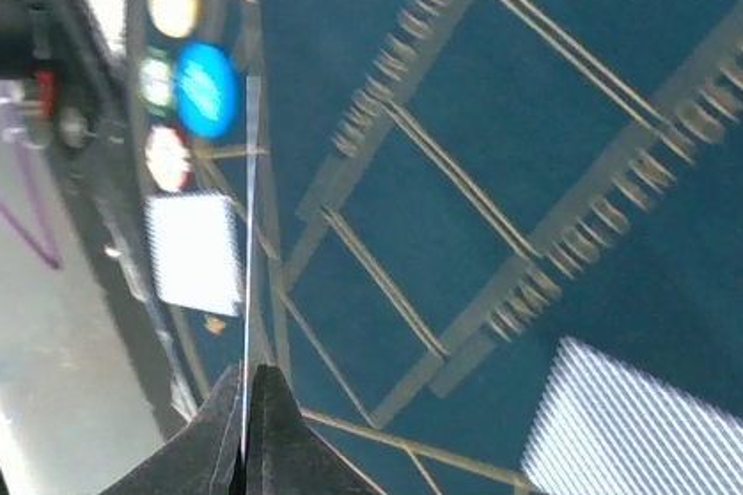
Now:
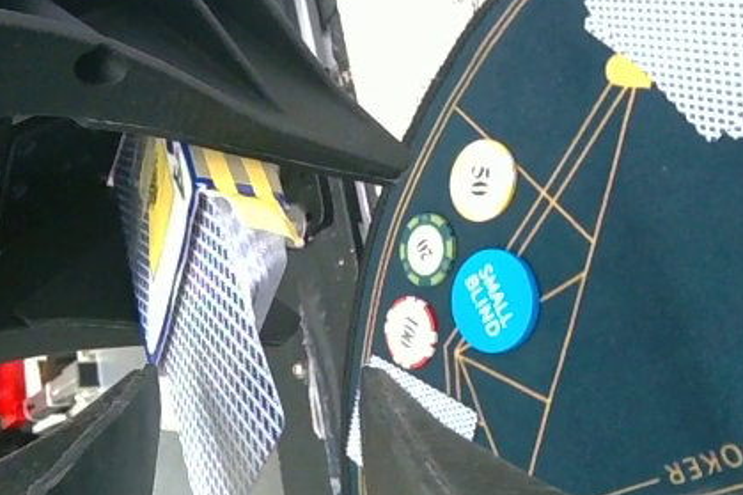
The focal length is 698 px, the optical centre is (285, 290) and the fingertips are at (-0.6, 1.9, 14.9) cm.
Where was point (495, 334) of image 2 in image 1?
[218, 117]
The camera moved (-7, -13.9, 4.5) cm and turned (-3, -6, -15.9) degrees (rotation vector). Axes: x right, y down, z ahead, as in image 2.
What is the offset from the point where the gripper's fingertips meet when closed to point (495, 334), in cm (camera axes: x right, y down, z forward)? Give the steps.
Same point in image 1: (218, 117)
Lens distortion: small
Without the rotation = (218, 117) rotated by (3, 6, 15.9) degrees = (346, 76)
Shift in y = 76 - 334 = -258 px
Pixels from centre = 76 - 290 = -214 px
Depth = (focal length · move down - pixels from centre · move ahead) / shift = (698 · (-13.9) - (-214) · 4.5) / (-258) = (-9702.2 - (-963)) / (-258) = -8739.2 / (-258) = 33.9 cm
Right of the camera = (x - centre x) · depth / focal length = (495 - 285) · 33.9 / 698 = 10.2 cm
Down from the camera = (y - centre y) · depth / focal length = (334 - 290) · 33.9 / 698 = 2.1 cm
From the fingertips = (right, down, depth) - fingertips = (10.2, 2.1, 33.9) - (-0.6, 1.9, 14.9) = (10.8, 0.2, 19.0) cm
If I closed now, would that point be between the fingertips? no
